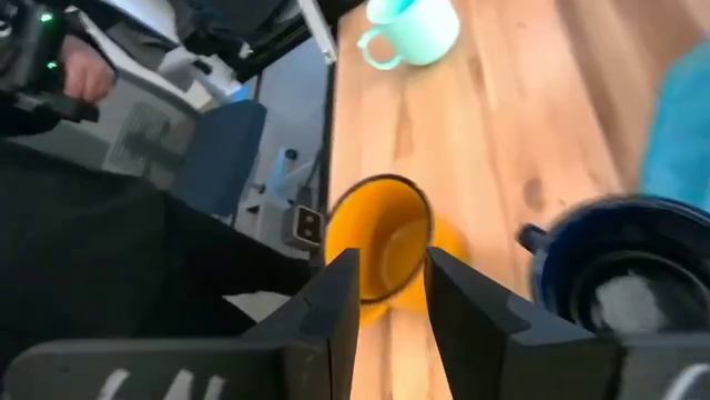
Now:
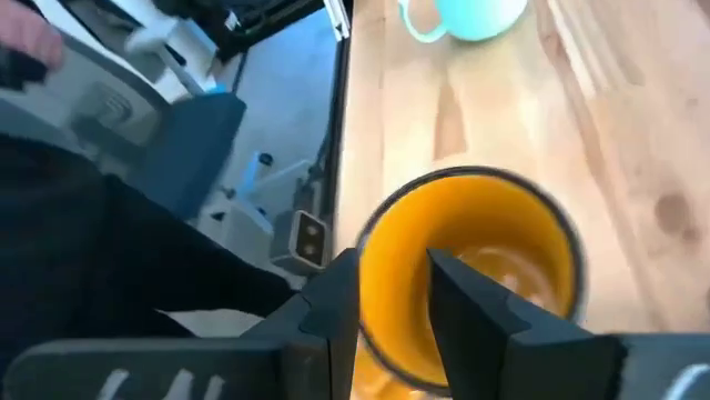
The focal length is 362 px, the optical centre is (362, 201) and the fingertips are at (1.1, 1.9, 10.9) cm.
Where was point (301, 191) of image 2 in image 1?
[301, 191]
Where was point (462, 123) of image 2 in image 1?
[412, 132]
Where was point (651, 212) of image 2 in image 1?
[520, 191]
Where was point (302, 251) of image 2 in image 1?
[303, 234]
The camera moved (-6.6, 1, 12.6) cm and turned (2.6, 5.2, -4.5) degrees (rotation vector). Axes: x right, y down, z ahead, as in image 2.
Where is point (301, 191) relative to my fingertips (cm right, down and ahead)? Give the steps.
Match in image 1: (301, 191)
Lens distortion: small
With the camera's turn undone = (301, 191) rotated by (-2.6, -5.2, 4.5) degrees = (267, 201)
Shift in x = 267 - 301 = -34 px
Pixels from centre = 267 - 362 = -95 px
Depth = (focal length * move right - pixels from centre * move ahead) / shift = (362 * (-6.6) - (-95) * 12.6) / (-34) = (-2389.2 - (-1197)) / (-34) = -1192.2 / (-34) = 35.1 cm
Right of the camera = (x - centre x) * depth / focal length = (301 - 362) * 35.1 / 362 = -5.9 cm
Down from the camera = (y - centre y) * depth / focal length = (191 - 201) * 35.1 / 362 = -1.0 cm
From the fingertips = (right, down, depth) - fingertips = (-5.9, -1.0, 35.1) - (1.1, 1.9, 10.9) = (-7.0, -2.9, 24.2) cm
Between the fingers? no
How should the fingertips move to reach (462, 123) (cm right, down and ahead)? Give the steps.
Match in image 1: (412, 132)
Lens distortion: small
With the camera's turn undone = (412, 132) rotated by (-2.6, -5.2, 4.5) degrees = (383, 152)
Shift in x = 383 - 462 = -79 px
Pixels from centre = 383 - 362 = 21 px
Depth = (focal length * move right - pixels from centre * move ahead) / shift = (362 * (-6.6) - 21 * 12.6) / (-79) = (-2389.2 - 264.6) / (-79) = -2653.8 / (-79) = 33.6 cm
Right of the camera = (x - centre x) * depth / focal length = (462 - 362) * 33.6 / 362 = 9.3 cm
Down from the camera = (y - centre y) * depth / focal length = (123 - 201) * 33.6 / 362 = -7.2 cm
From the fingertips = (right, down, depth) - fingertips = (9.3, -7.2, 33.6) - (1.1, 1.9, 10.9) = (8.2, -9.1, 22.7) cm
Between the fingers? no
